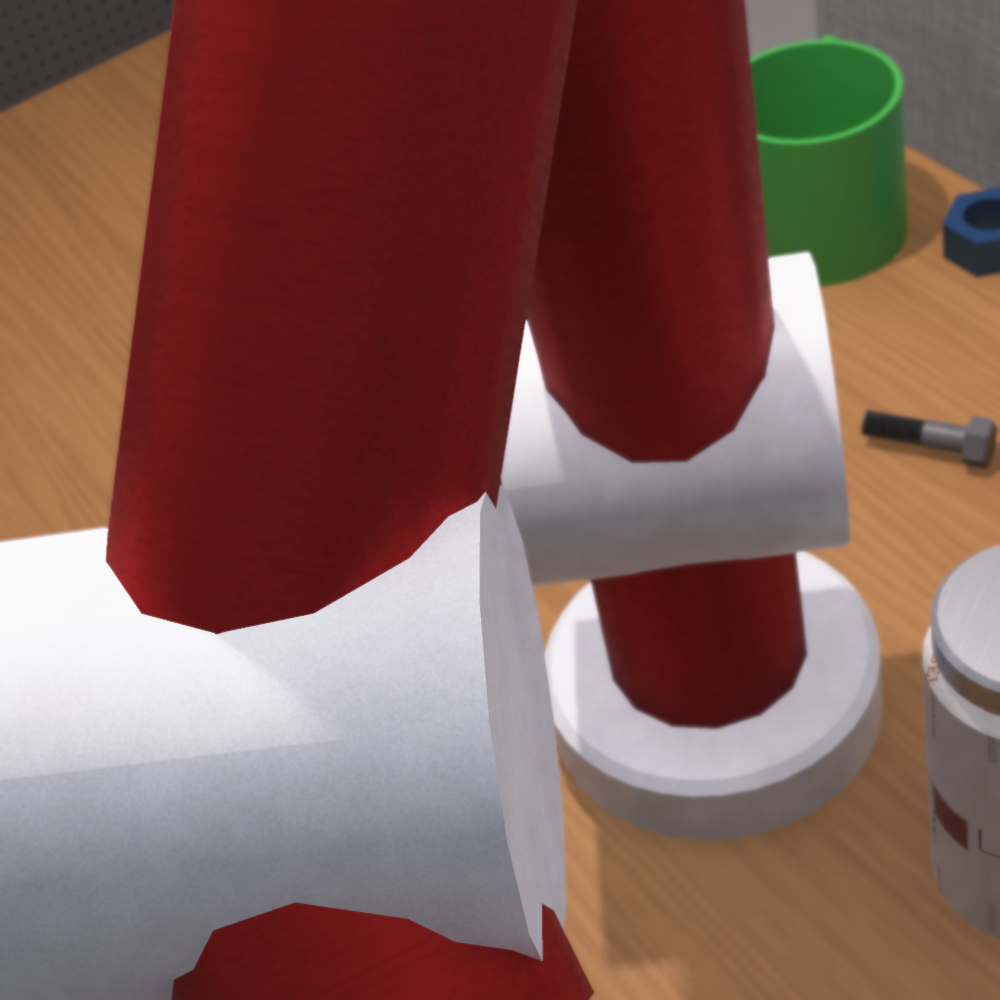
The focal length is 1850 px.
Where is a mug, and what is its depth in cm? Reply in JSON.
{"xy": [838, 174], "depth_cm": 83.2}
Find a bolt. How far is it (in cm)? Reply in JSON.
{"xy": [936, 435], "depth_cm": 77.4}
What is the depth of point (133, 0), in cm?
114.6
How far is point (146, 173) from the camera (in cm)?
105.7
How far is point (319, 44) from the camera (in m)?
0.309
